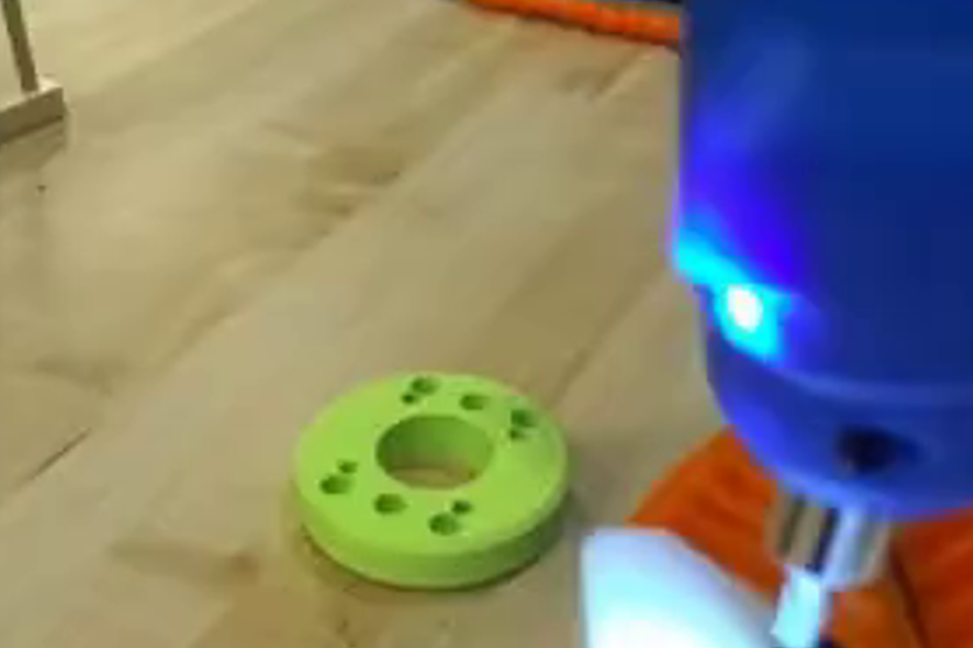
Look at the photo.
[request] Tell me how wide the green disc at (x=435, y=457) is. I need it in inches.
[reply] 3.3 inches
